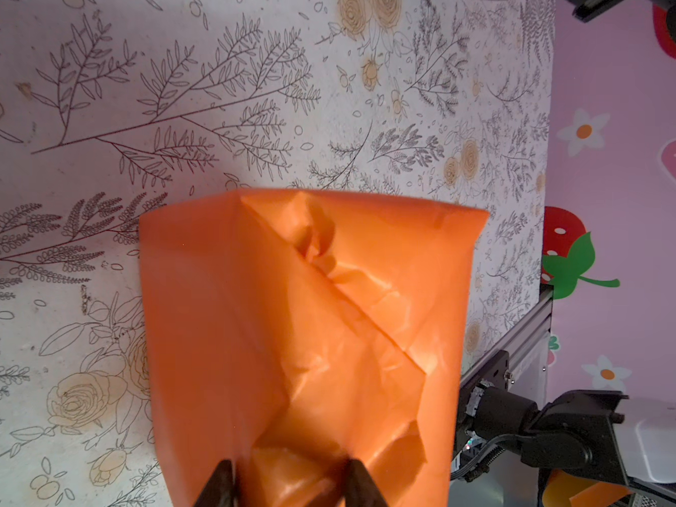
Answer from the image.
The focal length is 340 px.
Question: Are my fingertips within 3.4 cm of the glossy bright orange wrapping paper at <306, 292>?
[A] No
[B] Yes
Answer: A

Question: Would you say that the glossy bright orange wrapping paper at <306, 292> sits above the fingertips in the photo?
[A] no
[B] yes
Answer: B

